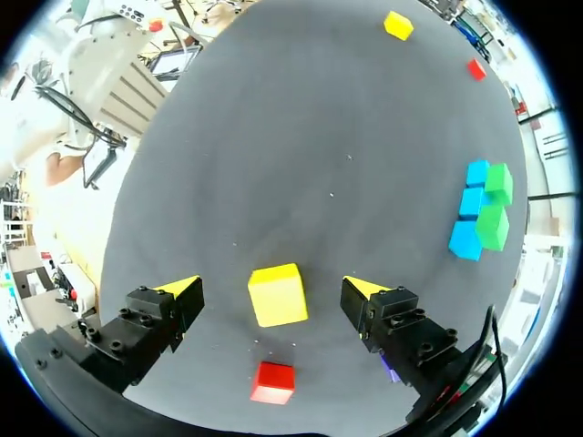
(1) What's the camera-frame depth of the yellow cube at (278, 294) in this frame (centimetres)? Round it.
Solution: 10 centimetres.
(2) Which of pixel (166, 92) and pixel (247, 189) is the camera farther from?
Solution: Pixel (166, 92).
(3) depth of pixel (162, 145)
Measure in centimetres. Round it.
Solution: 13 centimetres.
